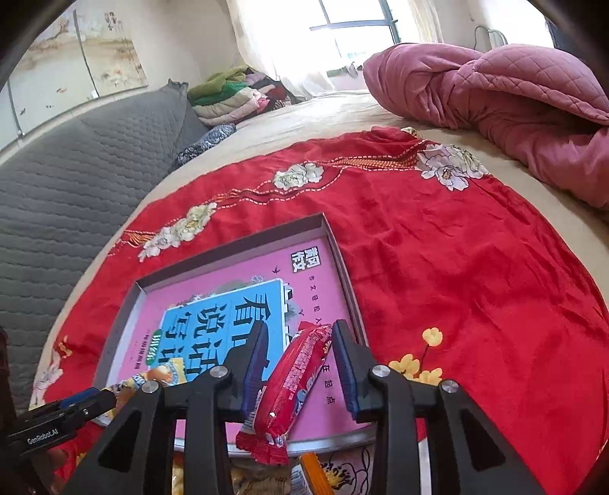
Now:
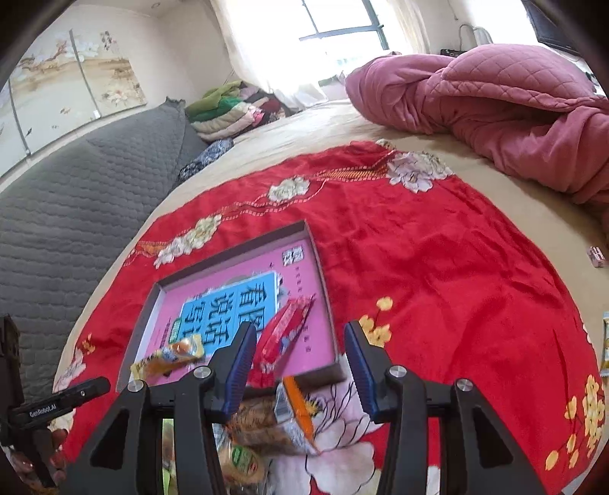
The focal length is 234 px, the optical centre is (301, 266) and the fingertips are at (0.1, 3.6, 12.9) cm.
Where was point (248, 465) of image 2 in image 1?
out of view
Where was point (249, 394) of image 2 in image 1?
[253, 471]
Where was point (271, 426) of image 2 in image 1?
out of view
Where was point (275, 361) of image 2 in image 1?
[287, 429]
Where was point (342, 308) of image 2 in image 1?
[377, 341]
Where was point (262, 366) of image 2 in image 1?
[269, 437]
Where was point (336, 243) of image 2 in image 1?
[363, 246]
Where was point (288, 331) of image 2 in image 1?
[306, 379]
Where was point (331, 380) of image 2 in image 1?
[363, 443]
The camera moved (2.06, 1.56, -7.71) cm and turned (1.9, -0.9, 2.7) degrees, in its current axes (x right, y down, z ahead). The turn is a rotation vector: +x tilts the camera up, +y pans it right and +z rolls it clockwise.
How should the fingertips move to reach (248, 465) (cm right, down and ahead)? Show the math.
Same point in image 1: out of view, so can't triangulate
Estimated depth ≈ 12.6 cm
Right of the camera ≈ -4.0 cm
Down from the camera ≈ 15.0 cm
From the fingertips = (right, down, depth) - fingertips = (-4.0, 15.0, 12.6) - (0.1, 3.6, 12.9) = (-4.1, 11.4, -0.3) cm
Between the fingers? no
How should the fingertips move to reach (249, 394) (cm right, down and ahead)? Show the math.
Same point in image 1: (253, 471)
Lens distortion: too large to triangulate
Estimated depth ≈ 18.5 cm
Right of the camera ≈ -4.7 cm
Down from the camera ≈ 11.5 cm
From the fingertips = (right, down, depth) - fingertips = (-4.7, 11.5, 18.5) - (0.1, 3.6, 12.9) = (-4.8, 7.9, 5.6) cm
Between the fingers? no
